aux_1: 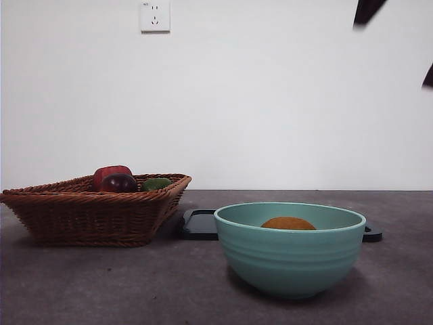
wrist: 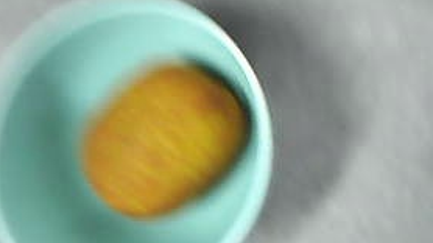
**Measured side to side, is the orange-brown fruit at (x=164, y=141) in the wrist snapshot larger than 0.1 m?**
no

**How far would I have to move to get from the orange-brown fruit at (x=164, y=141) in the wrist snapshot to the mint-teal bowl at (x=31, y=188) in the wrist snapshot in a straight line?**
roughly 0.068 m

